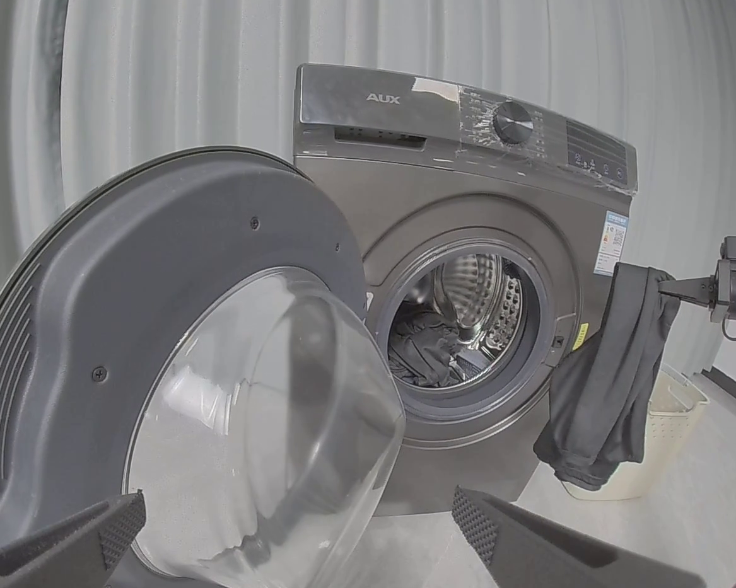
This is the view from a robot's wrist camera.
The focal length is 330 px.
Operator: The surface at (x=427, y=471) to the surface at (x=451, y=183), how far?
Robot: 536 millimetres
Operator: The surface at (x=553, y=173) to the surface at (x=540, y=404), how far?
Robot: 431 millimetres
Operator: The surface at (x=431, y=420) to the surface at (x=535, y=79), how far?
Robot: 1087 millimetres
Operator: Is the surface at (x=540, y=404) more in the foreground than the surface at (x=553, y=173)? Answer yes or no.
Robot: no
